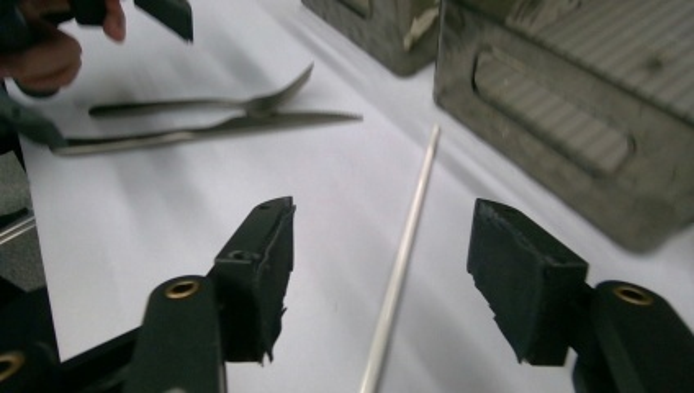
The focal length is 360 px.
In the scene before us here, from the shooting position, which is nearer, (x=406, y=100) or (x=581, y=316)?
(x=581, y=316)

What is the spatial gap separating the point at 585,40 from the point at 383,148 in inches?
6.71

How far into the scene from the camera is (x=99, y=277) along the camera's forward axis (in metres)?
0.209

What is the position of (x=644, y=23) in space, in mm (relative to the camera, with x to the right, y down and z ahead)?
(214, -125, 254)

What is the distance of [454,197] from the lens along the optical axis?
20.2 centimetres

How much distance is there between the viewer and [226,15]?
0.338 meters

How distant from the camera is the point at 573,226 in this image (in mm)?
182

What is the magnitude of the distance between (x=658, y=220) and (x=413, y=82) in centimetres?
16.3

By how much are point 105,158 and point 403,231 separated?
0.735 ft

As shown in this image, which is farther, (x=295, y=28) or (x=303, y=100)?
(x=295, y=28)

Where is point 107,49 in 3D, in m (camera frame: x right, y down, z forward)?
(-0.228, -0.141, 0.336)

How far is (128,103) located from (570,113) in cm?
32.3

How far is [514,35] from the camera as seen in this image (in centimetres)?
15.4

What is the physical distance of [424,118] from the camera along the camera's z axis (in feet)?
0.772

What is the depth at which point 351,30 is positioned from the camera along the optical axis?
276 mm

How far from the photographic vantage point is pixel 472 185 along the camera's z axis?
0.204 m

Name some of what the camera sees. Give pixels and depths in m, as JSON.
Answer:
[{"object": "white chopstick", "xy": [406, 246], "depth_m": 0.191}]
